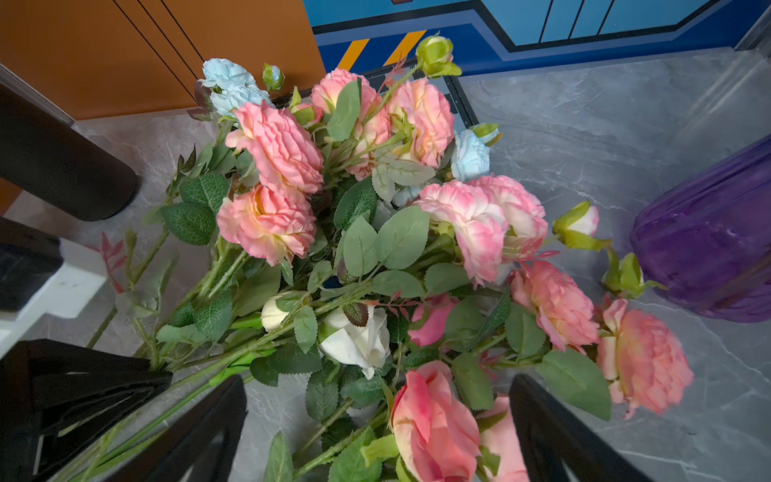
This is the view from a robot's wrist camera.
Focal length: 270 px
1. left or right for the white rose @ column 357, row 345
The answer is left.
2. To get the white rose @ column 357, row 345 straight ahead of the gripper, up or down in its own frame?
Move the gripper down.
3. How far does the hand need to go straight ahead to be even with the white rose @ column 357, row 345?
It's 85 mm.
